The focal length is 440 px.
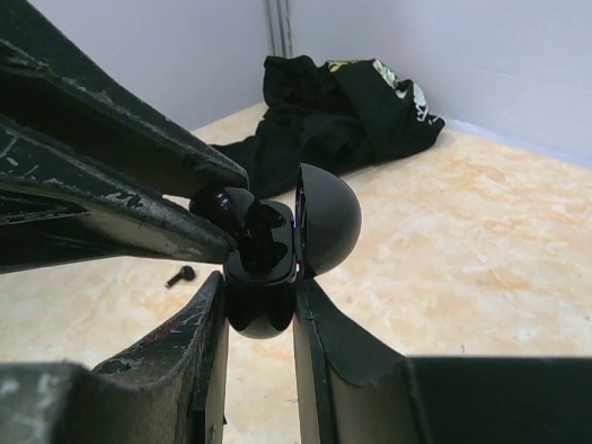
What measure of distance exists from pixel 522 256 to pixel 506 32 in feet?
1.017

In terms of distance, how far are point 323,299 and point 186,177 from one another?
4.8cm

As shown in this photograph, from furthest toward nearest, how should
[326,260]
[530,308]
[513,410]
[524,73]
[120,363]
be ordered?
1. [524,73]
2. [530,308]
3. [326,260]
4. [120,363]
5. [513,410]

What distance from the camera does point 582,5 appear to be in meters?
0.496

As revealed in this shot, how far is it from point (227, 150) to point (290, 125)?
4.16 inches

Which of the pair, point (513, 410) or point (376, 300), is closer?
point (513, 410)

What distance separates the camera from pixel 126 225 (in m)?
0.094

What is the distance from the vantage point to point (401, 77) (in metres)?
0.736

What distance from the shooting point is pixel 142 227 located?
0.093 m

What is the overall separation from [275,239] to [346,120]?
18.71 inches

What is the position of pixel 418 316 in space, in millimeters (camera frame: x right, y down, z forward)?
(108, 83, 394)

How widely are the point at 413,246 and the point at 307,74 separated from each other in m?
0.385

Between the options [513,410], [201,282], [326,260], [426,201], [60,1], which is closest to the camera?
[513,410]

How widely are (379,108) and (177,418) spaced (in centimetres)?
58.0

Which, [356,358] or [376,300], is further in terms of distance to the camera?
[376,300]

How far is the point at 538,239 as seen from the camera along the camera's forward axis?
461mm

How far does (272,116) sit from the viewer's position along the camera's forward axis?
73.4 cm

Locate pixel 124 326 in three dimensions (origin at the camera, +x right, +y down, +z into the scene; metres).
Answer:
(-0.164, 0.100, 0.416)

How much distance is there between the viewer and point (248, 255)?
0.117 m

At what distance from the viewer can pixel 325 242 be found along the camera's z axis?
0.115 metres

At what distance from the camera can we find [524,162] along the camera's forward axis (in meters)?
0.583

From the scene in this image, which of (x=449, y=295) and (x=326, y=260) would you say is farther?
(x=449, y=295)

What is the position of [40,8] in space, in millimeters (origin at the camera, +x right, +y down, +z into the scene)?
(-367, -306, 611)
